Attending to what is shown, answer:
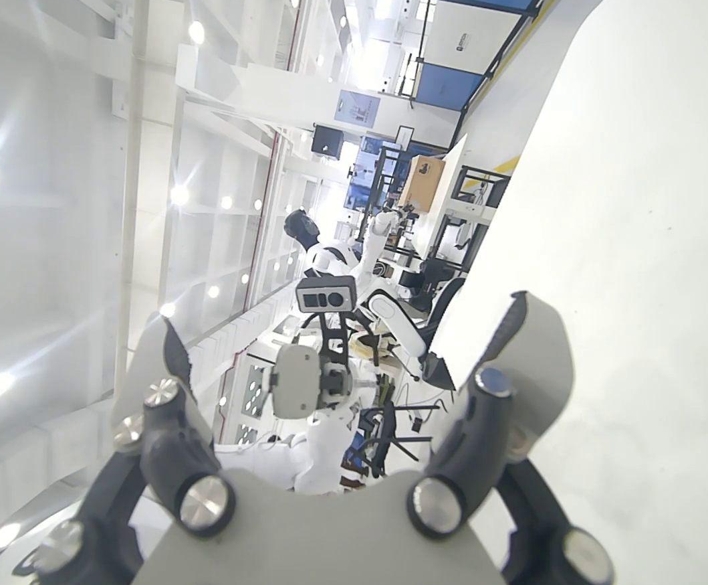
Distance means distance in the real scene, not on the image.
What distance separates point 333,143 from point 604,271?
5692mm

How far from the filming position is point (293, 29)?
536.1 centimetres

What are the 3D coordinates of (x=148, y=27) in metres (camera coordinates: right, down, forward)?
(-2.403, -3.088, 3.364)

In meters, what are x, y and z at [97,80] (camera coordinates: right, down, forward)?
(-2.916, -2.402, 3.201)

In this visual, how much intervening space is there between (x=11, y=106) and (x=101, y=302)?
238.4cm

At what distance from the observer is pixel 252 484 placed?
2.30 inches

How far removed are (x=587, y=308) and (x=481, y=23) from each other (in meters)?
3.871

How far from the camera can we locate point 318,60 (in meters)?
5.583

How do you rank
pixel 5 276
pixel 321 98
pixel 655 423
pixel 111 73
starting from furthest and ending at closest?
pixel 321 98
pixel 111 73
pixel 5 276
pixel 655 423

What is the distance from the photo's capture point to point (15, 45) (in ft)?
7.914

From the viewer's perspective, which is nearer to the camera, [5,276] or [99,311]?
[5,276]

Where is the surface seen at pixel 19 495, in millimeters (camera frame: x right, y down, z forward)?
(-4042, 2458, 3184)

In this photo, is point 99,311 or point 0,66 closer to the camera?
point 0,66

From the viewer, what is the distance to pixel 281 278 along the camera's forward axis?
6.719m

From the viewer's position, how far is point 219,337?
528.2 centimetres

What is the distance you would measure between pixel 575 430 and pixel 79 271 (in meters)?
4.916

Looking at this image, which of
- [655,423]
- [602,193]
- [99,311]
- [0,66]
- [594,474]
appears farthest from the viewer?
[99,311]

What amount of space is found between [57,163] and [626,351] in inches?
181.93

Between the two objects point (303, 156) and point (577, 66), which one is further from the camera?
point (303, 156)

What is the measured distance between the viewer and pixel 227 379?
229.84 inches

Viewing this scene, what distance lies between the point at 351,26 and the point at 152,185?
14.226ft

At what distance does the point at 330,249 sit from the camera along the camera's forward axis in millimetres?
1856

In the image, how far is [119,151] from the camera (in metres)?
3.665
